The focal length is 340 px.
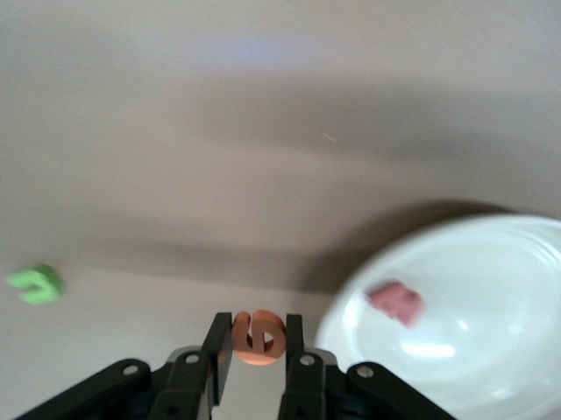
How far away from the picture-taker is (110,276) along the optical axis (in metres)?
0.225

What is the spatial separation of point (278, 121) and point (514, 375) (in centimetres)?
26.2

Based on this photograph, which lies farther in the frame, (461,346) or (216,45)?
(461,346)

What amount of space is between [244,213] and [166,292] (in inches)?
3.25

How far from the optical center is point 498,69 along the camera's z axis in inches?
6.68

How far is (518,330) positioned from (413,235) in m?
0.118

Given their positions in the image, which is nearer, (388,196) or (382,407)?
(382,407)

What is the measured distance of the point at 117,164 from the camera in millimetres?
191

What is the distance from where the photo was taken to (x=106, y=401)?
9.6cm

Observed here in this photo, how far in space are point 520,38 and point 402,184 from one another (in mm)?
89

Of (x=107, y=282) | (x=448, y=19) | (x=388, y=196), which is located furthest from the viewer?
(x=107, y=282)

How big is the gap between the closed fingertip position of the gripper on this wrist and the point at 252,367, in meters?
0.119

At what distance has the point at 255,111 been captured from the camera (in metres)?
0.178

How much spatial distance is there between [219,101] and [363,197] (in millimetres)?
97

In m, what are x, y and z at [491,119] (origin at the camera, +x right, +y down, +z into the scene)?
(0.112, -0.049, 0.180)

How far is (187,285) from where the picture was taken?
0.229 metres

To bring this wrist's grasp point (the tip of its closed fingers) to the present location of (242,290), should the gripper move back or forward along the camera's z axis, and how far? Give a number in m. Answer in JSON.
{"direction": "forward", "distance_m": 0.066}

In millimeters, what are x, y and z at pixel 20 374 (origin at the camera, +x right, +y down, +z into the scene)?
(-207, 129, 266)

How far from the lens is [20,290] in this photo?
0.230 metres

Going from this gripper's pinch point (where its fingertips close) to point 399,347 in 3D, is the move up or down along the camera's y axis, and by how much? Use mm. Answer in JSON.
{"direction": "down", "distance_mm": 41}

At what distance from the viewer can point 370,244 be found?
214mm

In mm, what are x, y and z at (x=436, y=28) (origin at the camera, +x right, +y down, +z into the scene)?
(74, -88, 162)

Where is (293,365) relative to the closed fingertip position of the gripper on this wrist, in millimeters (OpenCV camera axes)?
(14, -8, -50)

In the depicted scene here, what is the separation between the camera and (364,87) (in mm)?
173

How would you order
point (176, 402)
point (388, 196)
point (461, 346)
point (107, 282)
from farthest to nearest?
point (461, 346), point (107, 282), point (388, 196), point (176, 402)

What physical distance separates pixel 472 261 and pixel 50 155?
0.848ft

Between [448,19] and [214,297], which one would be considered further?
[214,297]
